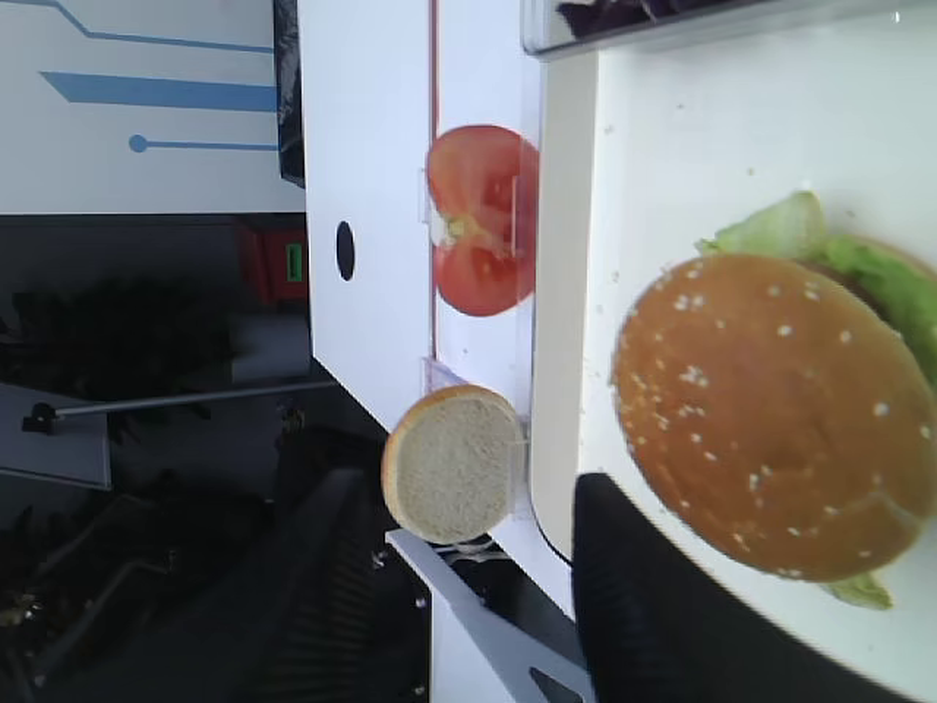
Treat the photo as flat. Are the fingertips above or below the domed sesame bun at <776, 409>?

The fingertips appear below the domed sesame bun at <776, 409> in the photo.

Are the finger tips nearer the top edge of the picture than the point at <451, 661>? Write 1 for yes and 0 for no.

1.

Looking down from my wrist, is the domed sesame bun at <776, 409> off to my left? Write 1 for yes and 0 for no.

0

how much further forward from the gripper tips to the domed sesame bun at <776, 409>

Still 5.5 cm.

